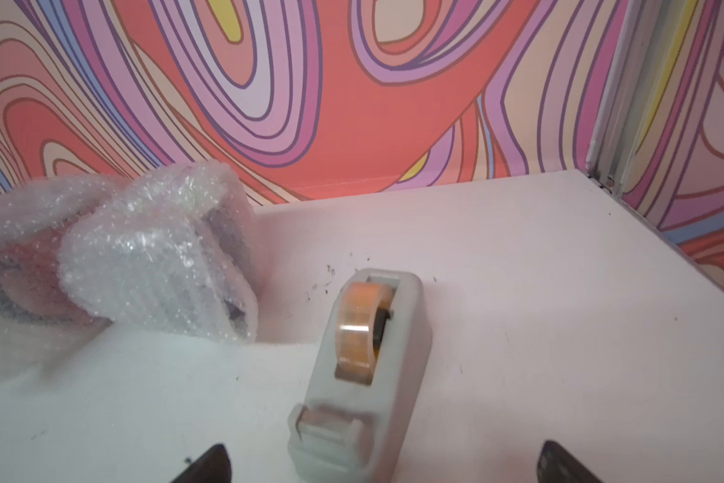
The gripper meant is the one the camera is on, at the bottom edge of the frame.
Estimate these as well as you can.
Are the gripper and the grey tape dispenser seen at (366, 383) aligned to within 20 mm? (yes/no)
No.

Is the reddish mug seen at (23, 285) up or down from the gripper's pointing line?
Down.

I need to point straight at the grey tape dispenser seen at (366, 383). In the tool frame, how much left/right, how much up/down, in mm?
15 mm to the left, 36 mm down.

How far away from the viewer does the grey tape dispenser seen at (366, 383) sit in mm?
172 mm.

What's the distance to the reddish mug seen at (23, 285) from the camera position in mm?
238 mm.

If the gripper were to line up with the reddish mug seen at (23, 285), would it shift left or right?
Left.

